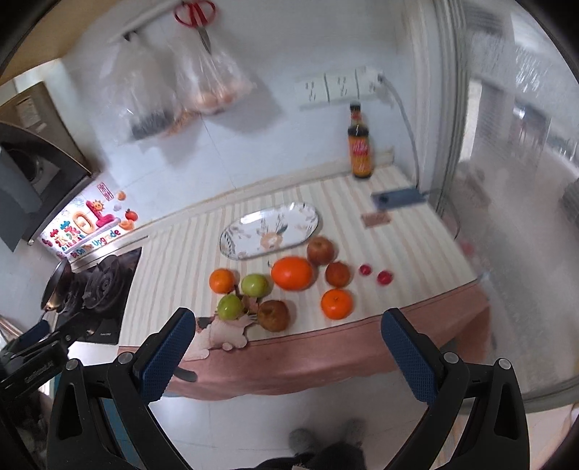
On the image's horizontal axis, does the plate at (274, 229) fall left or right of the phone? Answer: left
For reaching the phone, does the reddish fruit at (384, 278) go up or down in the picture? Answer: up
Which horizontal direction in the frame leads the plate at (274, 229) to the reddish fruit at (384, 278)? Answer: right
